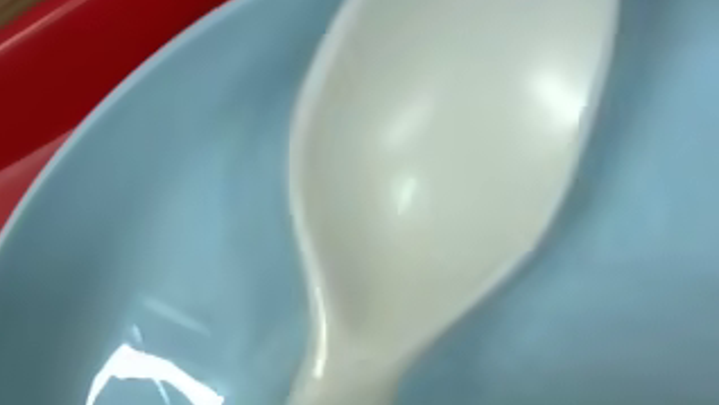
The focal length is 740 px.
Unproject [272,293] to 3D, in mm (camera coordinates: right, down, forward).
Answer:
(-13, 13, 106)

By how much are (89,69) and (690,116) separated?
8.6 centimetres

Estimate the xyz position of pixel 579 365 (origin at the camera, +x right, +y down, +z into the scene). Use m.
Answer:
(0.029, 0.021, 0.099)

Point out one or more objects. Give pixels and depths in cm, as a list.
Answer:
- white plastic spoon [446,87]: 9.0 cm

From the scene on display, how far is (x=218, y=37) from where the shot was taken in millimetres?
99

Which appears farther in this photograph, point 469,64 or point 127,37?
point 127,37

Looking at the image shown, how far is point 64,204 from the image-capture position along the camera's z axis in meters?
0.108

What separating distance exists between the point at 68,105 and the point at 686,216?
0.306ft

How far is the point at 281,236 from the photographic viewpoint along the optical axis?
10.5 cm

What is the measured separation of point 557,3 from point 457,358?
47 millimetres

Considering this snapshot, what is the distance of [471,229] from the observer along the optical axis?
0.090 meters

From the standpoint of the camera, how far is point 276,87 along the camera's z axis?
10.2 centimetres

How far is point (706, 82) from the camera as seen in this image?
9.2 centimetres

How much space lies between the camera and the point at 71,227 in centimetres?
10.9

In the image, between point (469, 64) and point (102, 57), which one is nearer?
point (469, 64)

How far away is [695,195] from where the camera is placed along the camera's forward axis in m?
0.094

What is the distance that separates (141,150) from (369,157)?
0.121 feet
